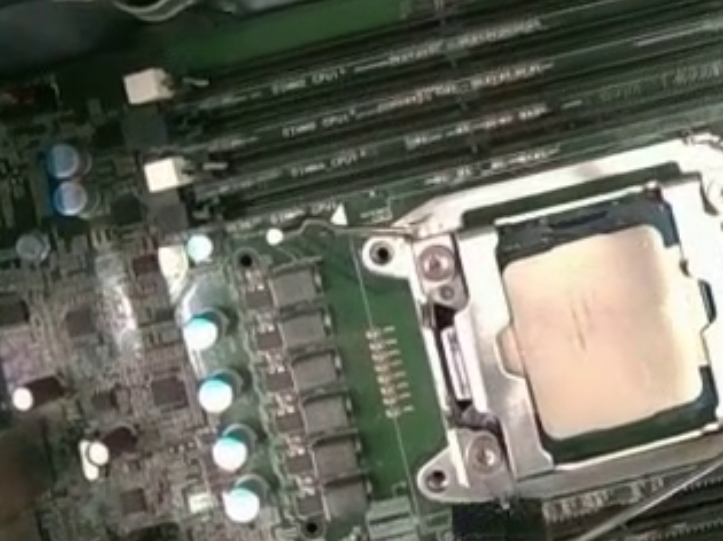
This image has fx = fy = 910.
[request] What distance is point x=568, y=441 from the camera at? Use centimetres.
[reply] 21.3 cm
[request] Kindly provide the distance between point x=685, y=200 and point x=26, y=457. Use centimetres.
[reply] 16.4 cm
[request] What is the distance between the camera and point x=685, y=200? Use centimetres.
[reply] 20.4 cm
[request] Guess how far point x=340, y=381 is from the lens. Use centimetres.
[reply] 22.2 cm
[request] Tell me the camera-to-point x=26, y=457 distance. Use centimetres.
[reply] 22.3 cm
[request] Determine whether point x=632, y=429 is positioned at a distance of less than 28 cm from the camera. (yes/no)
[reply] yes
